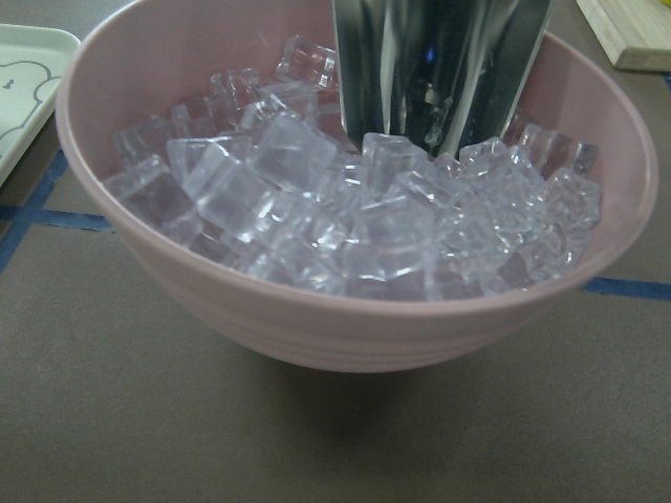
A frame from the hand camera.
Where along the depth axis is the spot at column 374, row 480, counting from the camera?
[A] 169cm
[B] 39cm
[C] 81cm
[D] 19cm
D
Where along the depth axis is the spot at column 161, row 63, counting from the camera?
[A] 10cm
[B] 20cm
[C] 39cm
B
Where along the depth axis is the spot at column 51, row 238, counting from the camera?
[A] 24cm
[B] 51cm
A
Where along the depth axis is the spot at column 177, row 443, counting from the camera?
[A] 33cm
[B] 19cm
B
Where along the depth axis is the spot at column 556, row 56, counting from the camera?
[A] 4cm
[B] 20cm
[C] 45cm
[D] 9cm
B
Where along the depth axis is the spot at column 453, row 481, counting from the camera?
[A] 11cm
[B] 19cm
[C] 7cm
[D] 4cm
B
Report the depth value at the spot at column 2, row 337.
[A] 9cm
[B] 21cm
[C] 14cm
B
